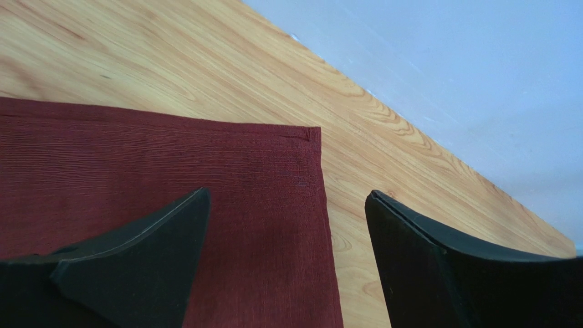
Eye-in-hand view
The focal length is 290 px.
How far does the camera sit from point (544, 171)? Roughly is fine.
Close to 32 cm.
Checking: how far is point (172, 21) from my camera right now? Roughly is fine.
Estimated at 19 cm.
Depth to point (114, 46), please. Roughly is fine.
Looks like 17 cm.
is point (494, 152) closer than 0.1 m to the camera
no
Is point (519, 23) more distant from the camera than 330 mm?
no
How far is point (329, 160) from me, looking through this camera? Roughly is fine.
I'd estimate 23 cm.
